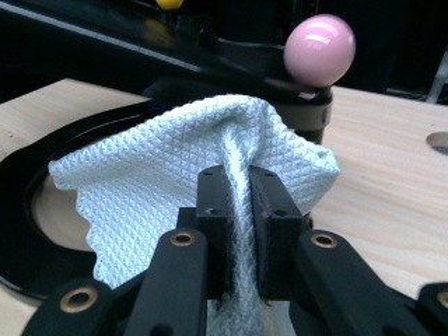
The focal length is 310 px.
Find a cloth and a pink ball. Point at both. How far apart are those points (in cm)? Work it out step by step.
Cloth: at (132, 172), depth ≈ 9.7 cm
Pink ball: at (319, 48), depth ≈ 19.4 cm
Gap in the image plane ≈ 12.4 cm
Depth gap = 19.4 - 9.7 = 9.7 cm
Distance = √(gap in the image plane² + depth gap²) = √(12.4² + 9.7²) = 15.7 cm
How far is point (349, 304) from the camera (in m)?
0.049
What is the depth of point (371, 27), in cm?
125.4
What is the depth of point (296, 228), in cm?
7.0
